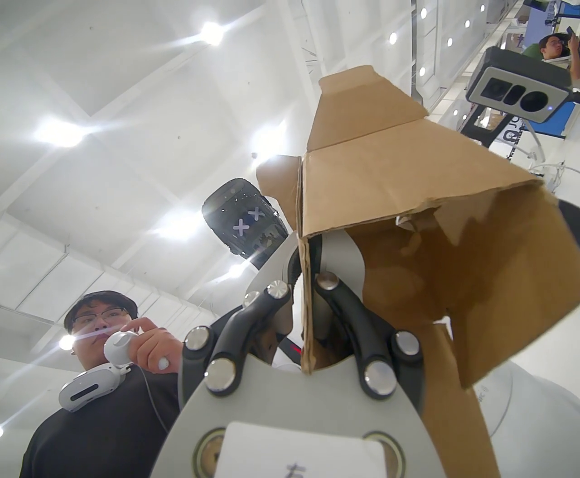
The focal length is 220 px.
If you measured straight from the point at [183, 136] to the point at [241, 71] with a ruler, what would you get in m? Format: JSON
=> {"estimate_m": 1.3}
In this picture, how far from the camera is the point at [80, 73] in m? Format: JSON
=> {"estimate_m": 2.6}
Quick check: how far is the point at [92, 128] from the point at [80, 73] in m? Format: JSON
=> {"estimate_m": 0.7}
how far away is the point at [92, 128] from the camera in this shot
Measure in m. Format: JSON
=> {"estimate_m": 2.9}
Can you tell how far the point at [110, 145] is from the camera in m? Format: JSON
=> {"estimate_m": 3.1}
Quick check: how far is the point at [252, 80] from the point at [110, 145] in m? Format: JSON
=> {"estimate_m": 2.4}
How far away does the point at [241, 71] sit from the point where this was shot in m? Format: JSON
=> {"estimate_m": 3.2}
